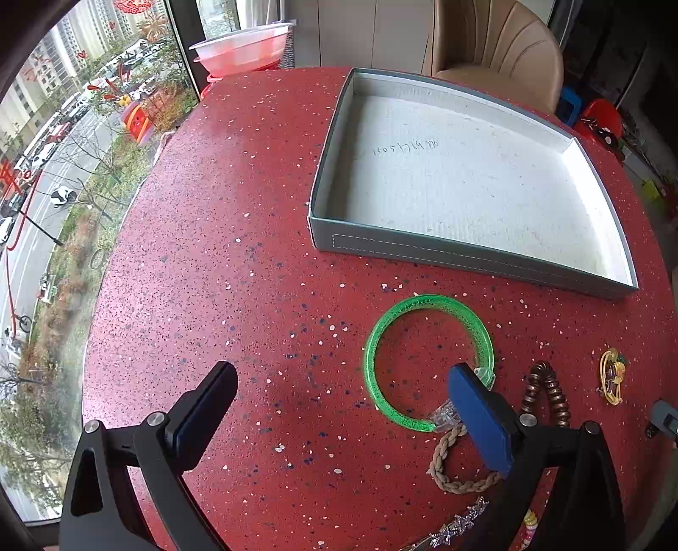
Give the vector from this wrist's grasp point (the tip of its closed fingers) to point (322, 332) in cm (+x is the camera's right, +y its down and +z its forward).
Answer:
(-1.1, -1.1, 1.5)

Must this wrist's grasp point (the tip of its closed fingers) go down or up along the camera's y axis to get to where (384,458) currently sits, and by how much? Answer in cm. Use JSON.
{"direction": "down", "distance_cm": 5.8}

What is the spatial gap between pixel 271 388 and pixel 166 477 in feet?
0.312

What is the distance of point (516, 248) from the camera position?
16.3 centimetres

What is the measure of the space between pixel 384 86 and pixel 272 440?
32.7 cm

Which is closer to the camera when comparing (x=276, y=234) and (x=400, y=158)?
(x=276, y=234)

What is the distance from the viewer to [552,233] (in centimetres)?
16.9

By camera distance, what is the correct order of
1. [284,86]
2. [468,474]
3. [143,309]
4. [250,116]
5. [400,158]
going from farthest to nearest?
[284,86] → [250,116] → [400,158] → [143,309] → [468,474]

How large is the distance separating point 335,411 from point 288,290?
0.074m

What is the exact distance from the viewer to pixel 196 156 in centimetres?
20.0

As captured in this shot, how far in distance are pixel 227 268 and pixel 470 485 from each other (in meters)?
0.206

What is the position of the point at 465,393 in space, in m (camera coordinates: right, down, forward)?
(0.049, 0.041, 0.089)

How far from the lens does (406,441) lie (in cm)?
12.4

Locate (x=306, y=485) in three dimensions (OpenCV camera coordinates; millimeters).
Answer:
(-20, 109, 114)

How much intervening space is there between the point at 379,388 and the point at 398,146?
18.6 cm

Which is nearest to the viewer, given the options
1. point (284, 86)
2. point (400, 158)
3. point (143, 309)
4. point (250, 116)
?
point (143, 309)

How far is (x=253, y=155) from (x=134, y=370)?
0.640 feet

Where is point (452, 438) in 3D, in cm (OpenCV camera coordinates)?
(6.2, 8.3, 12.0)

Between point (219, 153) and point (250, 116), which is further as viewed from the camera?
point (250, 116)

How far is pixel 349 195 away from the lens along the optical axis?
6.87 inches

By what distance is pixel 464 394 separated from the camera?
0.091 metres

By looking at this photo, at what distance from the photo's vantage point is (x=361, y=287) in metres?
0.155

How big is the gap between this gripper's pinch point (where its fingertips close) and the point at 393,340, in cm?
3.3

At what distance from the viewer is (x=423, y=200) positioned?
0.174 metres

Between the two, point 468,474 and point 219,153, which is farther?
point 219,153

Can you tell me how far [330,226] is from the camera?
133 mm

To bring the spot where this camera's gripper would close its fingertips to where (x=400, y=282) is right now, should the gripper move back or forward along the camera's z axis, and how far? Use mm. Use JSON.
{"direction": "forward", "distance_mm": 26}
